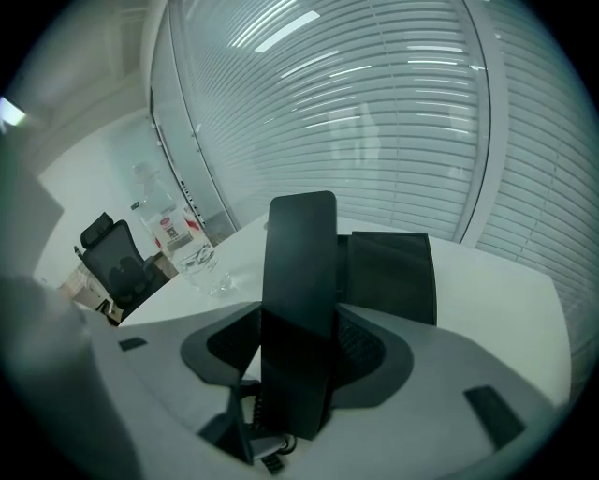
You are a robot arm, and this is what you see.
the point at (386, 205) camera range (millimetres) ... 281
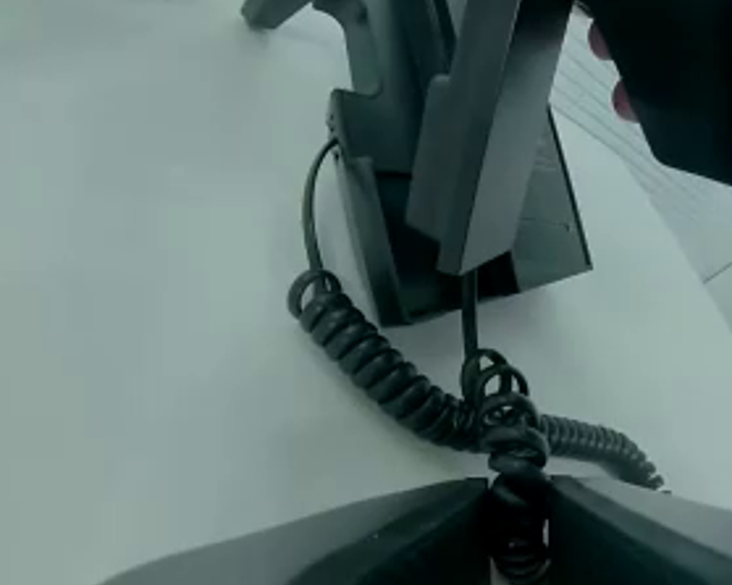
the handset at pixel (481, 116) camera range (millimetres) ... 87
